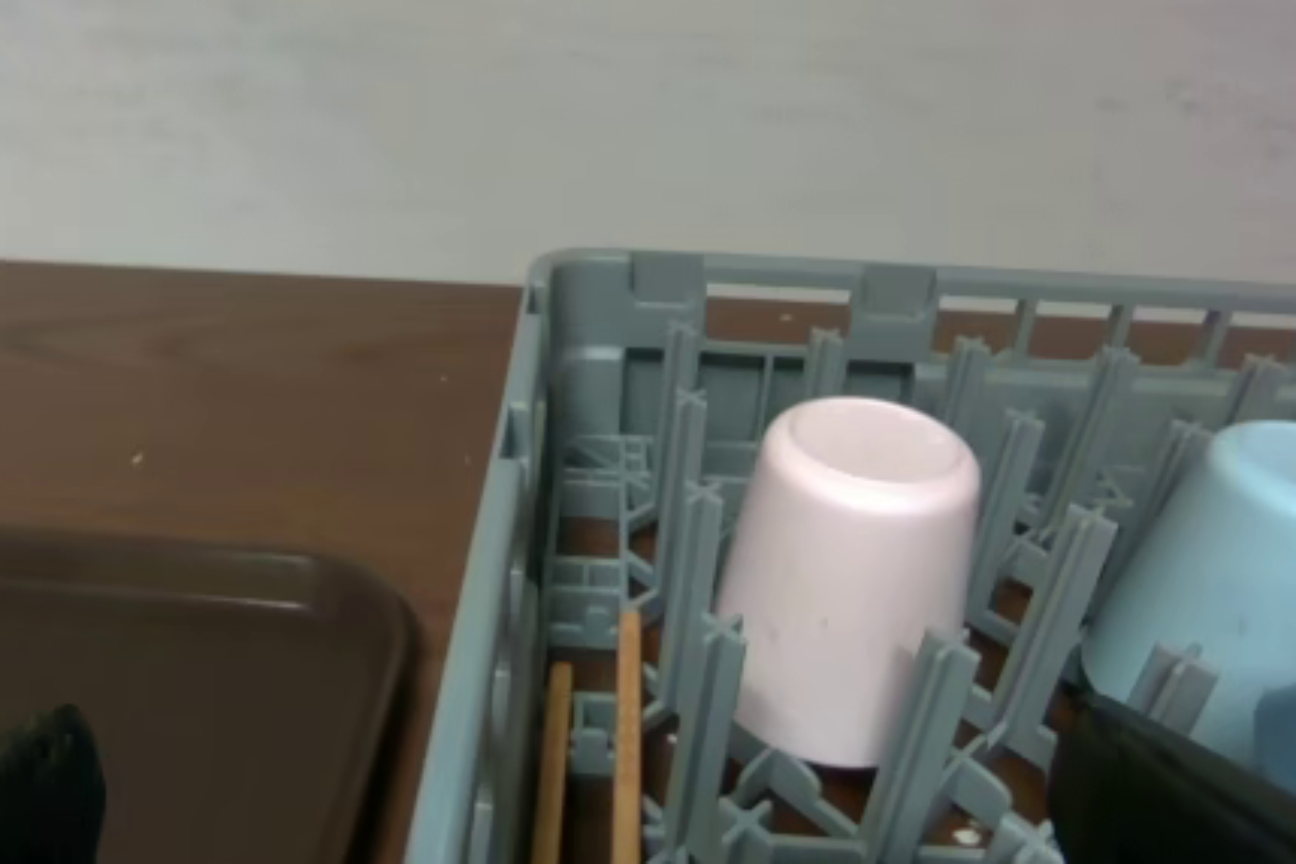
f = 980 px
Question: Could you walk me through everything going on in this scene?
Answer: A grey plastic dish rack sits on a brown wooden surface, holding an upside-down pink cup, a light blue cup and two thin wooden sticks that look like chopsticks. A dark brown tray lies to the left of the rack, and a pale wall or panel is behind it all. Dark gripper fingers poke in at the lower left and lower right.

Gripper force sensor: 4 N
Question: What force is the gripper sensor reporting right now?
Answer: The gripper force sensor reads 4 N.

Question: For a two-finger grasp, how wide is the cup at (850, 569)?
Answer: 6.2 cm.

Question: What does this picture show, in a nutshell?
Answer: It shows a robot gripper's view of a grey dish rack with cups and thin wooden sticks in it, next to a brown tray on a wooden surface.

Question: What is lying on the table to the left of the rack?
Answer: A dark brown tray with rounded corners is to the left of the rack.

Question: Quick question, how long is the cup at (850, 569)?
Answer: 9.9 cm.

